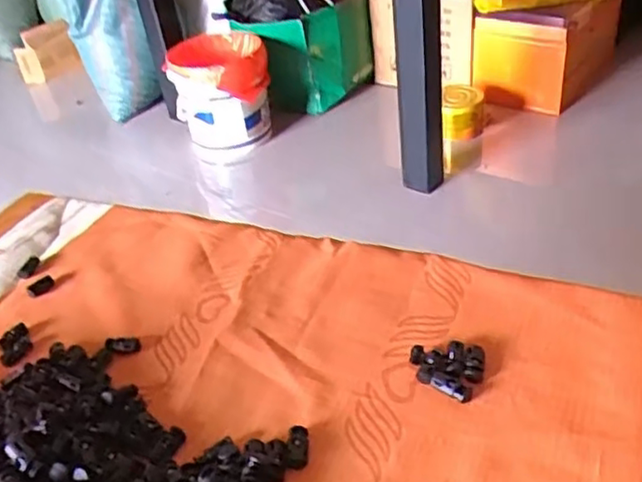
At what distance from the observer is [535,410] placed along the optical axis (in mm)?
432

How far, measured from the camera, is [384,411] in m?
0.446

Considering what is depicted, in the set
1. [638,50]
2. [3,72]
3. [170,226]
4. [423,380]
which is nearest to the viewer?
[423,380]

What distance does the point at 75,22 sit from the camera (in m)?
1.983

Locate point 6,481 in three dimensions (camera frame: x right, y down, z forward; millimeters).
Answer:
(-184, 141, 386)

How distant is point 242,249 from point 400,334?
0.182 metres

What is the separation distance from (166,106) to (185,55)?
26.7cm

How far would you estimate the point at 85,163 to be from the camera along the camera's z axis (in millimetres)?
2000

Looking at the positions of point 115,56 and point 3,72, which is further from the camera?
point 3,72

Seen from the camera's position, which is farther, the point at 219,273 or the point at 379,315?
the point at 219,273

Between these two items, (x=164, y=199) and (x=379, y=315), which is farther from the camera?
(x=164, y=199)

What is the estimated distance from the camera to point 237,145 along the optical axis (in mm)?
1753

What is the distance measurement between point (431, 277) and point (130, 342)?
25.0cm

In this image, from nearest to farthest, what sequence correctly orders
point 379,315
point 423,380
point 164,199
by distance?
point 423,380
point 379,315
point 164,199

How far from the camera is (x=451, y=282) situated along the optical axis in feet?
1.766

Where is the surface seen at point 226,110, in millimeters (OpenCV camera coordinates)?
(-243, -334, 1694)

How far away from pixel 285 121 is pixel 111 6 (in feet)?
1.932

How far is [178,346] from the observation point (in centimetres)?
52.4

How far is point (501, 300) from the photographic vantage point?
517mm

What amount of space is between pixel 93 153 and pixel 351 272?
1650 mm

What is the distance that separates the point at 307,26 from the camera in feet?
5.748

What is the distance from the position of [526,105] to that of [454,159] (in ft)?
0.980

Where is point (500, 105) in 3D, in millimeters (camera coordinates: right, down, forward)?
(499, -375, 1834)
